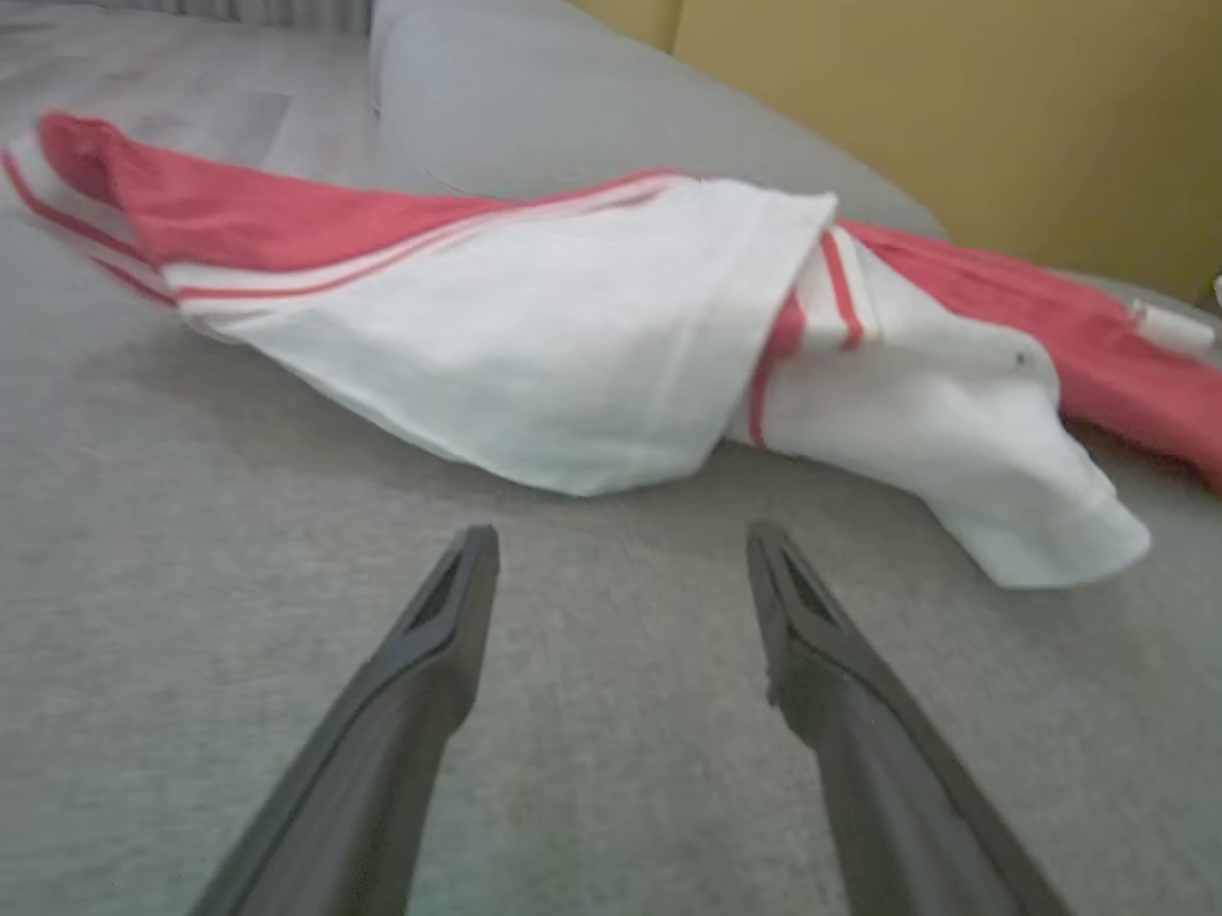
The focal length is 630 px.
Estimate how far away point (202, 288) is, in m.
0.143
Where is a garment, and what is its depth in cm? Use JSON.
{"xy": [547, 331], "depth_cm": 13.7}
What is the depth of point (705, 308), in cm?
13.4
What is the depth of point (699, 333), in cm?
13.5
